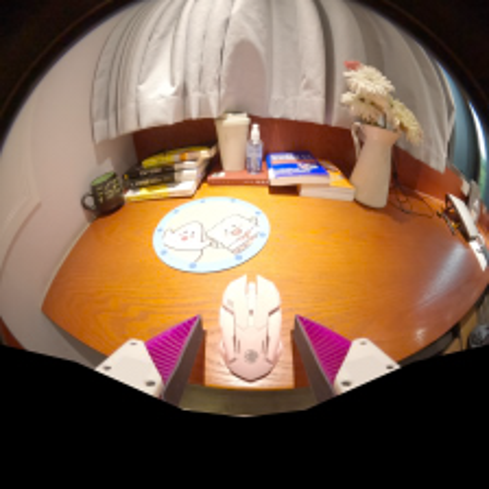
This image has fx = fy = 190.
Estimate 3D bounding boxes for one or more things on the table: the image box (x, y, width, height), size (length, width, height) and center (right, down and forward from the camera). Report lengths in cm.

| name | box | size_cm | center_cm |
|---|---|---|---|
| pink computer mouse | [220, 275, 62, 107] | [11.9, 6.3, 4.1] | [0.6, 8.7, 19.2] |

